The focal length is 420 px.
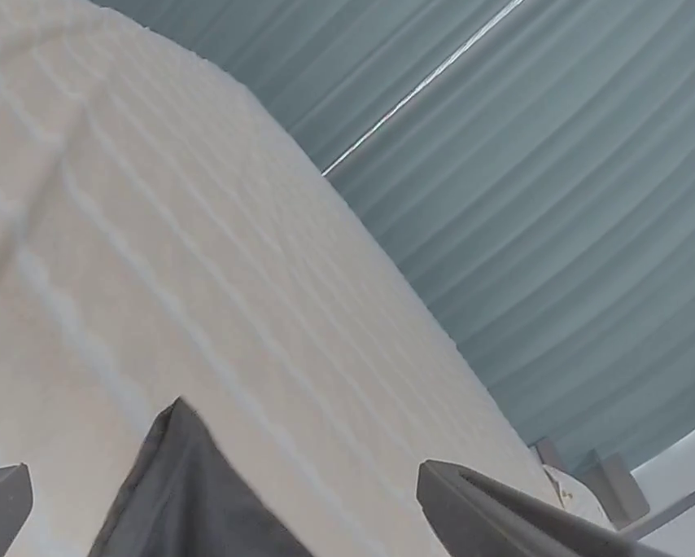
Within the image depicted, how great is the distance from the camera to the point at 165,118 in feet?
1.45

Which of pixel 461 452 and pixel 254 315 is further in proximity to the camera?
pixel 461 452

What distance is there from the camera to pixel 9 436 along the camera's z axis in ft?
0.37

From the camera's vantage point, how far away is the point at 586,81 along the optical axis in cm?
130.8

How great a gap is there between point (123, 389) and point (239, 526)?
0.09 meters

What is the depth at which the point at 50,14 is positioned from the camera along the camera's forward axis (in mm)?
346

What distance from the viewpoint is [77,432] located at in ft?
0.46

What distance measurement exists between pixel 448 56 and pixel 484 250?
65.3 centimetres

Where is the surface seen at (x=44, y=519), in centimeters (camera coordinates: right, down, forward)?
(-9.8, 8.6, 10.8)

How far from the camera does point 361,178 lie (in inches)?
57.85

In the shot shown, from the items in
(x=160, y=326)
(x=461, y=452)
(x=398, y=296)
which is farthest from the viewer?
(x=398, y=296)

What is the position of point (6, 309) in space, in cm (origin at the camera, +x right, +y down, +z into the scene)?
(-14.2, 1.5, 13.9)

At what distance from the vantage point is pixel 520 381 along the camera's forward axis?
1.56 metres

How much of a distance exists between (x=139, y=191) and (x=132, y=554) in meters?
0.26

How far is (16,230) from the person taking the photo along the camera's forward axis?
0.542 feet

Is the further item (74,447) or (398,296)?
(398,296)

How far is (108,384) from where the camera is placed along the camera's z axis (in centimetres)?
16.8

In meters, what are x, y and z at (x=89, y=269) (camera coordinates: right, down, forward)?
(-0.138, -0.004, 0.199)

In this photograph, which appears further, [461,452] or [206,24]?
[206,24]

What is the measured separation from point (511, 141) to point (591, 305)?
62.7cm

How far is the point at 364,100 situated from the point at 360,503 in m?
1.35

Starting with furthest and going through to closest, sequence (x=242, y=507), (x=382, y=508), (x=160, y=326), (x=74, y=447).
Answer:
(x=382, y=508) → (x=160, y=326) → (x=242, y=507) → (x=74, y=447)

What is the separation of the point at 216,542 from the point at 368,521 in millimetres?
160
